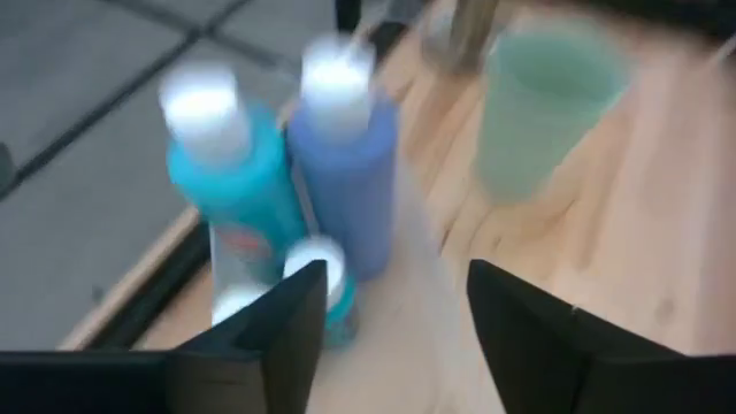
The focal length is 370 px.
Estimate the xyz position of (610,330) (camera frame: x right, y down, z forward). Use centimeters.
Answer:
(4.2, 2.1, 6.5)

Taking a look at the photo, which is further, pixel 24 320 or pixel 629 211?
pixel 24 320

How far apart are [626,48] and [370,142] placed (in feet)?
1.272

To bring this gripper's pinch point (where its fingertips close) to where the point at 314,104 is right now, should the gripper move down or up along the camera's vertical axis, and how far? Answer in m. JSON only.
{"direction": "up", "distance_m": 0.060}

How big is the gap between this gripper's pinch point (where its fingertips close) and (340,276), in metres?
0.065

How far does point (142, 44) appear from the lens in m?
1.785

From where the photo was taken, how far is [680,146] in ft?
1.060

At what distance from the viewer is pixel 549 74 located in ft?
0.857

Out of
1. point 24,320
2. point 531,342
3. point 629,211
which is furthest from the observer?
point 24,320

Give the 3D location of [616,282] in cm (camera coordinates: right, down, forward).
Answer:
(17.6, 5.1, 26.3)

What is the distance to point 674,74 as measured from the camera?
1.214 feet

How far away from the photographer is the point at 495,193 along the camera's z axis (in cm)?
30.2

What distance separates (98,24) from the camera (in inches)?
73.77

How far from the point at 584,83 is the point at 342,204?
0.192 m

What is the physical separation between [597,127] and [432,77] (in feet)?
0.524

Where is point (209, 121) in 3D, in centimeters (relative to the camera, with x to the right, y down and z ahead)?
(-5.6, -3.1, 13.1)

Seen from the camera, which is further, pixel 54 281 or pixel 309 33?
pixel 309 33

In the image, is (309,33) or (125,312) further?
(309,33)

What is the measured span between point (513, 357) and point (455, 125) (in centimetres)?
28.6

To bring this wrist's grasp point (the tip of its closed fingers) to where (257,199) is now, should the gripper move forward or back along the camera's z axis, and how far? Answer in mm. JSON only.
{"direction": "forward", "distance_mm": 48}

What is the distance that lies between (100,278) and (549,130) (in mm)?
1411

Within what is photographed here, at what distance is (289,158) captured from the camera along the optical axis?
0.549 feet

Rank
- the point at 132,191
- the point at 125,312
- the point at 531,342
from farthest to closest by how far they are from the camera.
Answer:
the point at 132,191 > the point at 125,312 > the point at 531,342

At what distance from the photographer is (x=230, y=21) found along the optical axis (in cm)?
186.2

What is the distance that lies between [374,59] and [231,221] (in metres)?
0.280

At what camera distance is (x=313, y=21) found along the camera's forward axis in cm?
184.7

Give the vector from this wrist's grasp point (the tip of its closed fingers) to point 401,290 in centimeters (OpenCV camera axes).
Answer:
(1.2, 3.7, 15.3)
